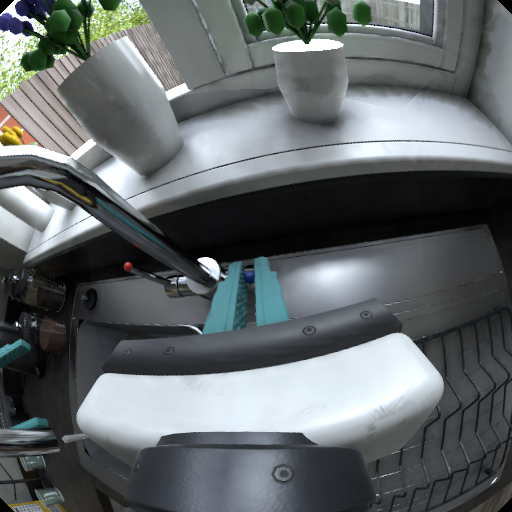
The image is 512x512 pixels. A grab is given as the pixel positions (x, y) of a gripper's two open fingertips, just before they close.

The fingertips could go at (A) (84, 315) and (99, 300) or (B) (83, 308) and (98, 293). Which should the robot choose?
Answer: B

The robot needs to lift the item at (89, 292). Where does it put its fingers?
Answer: [[86, 314], [94, 284]]

